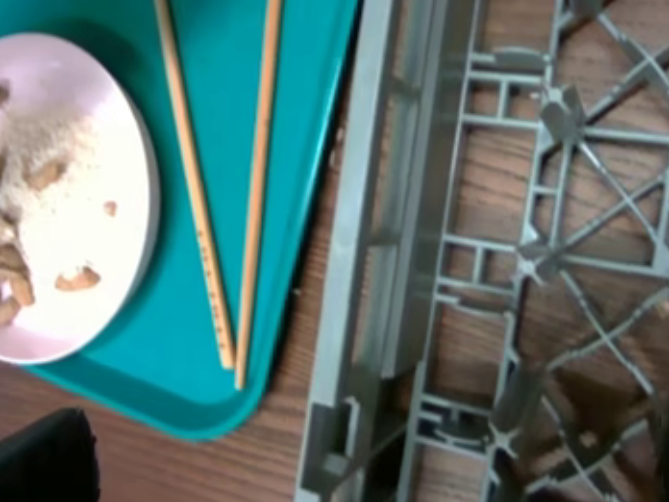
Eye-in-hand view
The grey dish rack near (429, 66) is the destination. Which way should the white bowl near (62, 83) be pushed: left or right?
right
Does moving the grey dish rack near (429, 66) to where the white bowl near (62, 83) is mean moving it farther from the camera or closer to the camera?
farther
